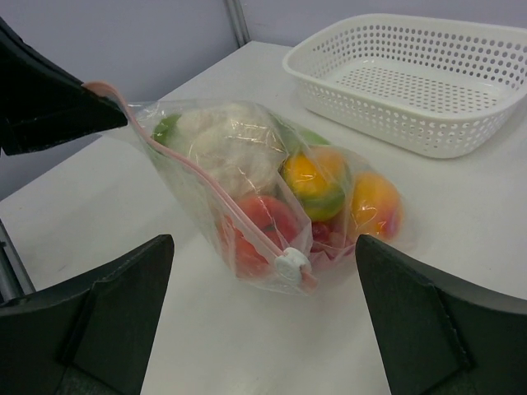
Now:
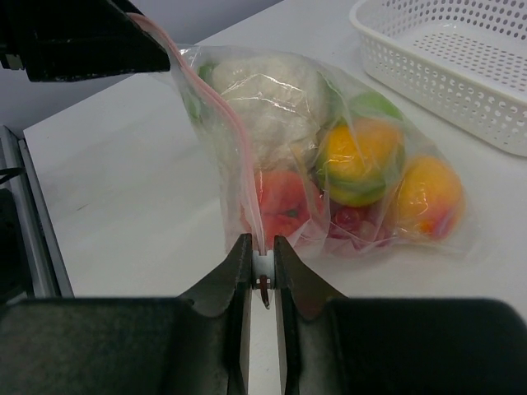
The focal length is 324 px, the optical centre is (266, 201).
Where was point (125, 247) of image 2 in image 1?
hidden
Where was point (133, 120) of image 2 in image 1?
[104, 180]
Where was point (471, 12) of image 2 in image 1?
[383, 49]
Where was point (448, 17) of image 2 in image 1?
[366, 54]
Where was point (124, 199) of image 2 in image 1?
[104, 253]
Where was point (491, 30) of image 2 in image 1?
[401, 61]
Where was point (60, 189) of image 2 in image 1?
[40, 255]
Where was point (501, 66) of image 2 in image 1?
[414, 88]
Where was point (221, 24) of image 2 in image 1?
[174, 84]
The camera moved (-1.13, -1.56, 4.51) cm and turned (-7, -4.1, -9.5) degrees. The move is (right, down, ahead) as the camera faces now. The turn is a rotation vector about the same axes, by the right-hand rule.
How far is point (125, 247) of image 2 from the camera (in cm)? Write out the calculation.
Same point in image 1: hidden, so can't triangulate
Estimated depth ≈ 37.8 cm
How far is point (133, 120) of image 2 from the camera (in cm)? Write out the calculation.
Same point in image 1: (104, 180)
Lens distortion: small
Without the rotation = (104, 180) rotated by (7, 4.1, 9.5) degrees = (138, 117)
Disparity in x = 138 − 133 = 5 px, too small to triangulate
Estimated depth ≈ 53.9 cm
